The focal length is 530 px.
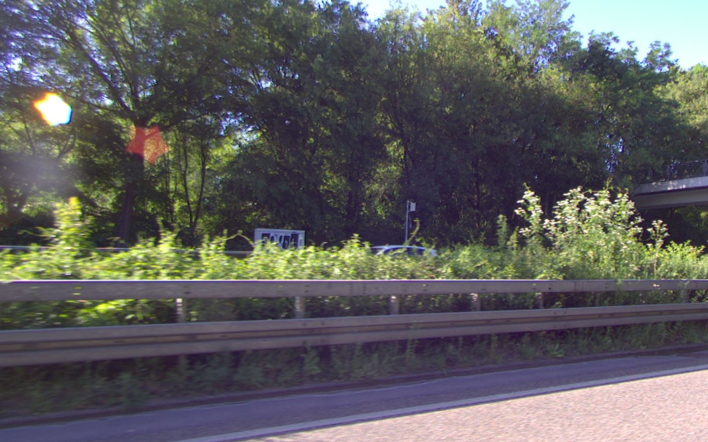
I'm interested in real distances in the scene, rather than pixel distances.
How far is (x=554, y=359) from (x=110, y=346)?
5.74m

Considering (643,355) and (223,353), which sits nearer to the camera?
(223,353)

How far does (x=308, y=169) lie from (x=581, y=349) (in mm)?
18456

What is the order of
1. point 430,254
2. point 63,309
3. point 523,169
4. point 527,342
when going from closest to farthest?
point 63,309, point 527,342, point 430,254, point 523,169

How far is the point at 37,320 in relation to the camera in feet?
17.5

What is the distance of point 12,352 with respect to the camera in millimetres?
4818

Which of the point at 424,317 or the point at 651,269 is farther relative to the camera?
the point at 651,269

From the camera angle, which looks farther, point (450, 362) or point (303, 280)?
point (450, 362)

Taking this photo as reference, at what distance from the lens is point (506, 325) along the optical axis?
289 inches

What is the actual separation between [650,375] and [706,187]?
31495 mm

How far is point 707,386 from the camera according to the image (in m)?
5.90

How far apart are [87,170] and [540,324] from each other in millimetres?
22359

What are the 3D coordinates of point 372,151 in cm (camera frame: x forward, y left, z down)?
(2720, -95, -341)

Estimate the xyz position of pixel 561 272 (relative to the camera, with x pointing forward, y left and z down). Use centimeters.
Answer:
(833, -336, 80)

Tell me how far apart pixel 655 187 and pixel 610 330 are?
2916cm

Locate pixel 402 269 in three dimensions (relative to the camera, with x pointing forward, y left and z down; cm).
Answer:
(767, -71, 69)

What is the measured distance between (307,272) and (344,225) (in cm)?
2202

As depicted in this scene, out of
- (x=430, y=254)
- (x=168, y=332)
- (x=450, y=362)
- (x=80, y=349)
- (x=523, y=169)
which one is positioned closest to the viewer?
(x=80, y=349)

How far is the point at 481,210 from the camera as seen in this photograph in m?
34.2

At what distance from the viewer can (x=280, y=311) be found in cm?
686

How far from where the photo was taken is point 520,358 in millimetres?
7195

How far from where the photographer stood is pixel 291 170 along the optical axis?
83.5ft

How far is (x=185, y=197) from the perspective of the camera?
31.2 metres
